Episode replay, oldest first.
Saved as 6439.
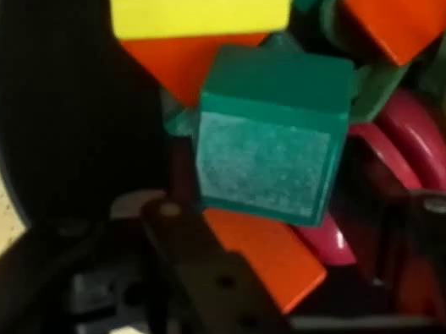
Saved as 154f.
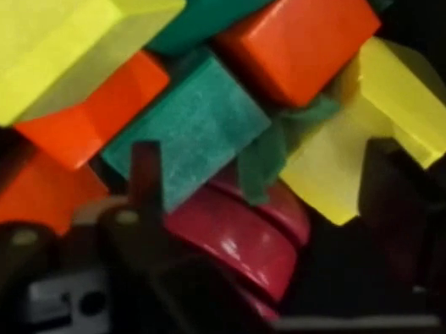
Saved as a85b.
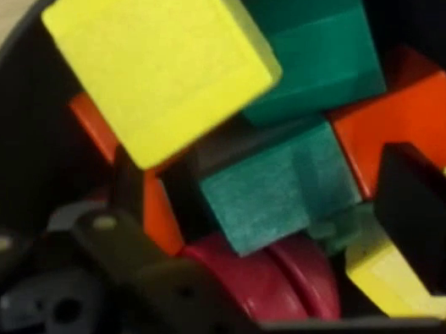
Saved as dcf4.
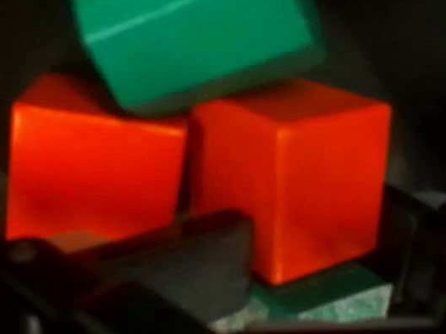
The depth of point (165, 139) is 0.123 meters.
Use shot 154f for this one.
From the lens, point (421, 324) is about 0.099 meters away.
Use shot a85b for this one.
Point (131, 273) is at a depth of 0.097 meters.
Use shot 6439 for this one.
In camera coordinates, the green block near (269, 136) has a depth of 0.140 meters.
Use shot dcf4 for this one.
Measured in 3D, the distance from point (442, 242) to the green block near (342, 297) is 0.024 meters.
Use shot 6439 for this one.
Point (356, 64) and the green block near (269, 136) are 0.047 meters apart.
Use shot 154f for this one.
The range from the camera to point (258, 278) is 0.180 meters.
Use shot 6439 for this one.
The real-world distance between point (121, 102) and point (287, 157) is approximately 0.058 meters.
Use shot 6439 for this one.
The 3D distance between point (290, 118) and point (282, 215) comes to 0.026 meters.
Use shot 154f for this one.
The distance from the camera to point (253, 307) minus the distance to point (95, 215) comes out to -0.041 meters.
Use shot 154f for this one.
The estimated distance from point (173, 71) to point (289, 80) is 0.030 meters.
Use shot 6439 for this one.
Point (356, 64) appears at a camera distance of 0.174 meters.
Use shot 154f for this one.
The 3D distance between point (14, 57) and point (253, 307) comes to 0.067 meters.
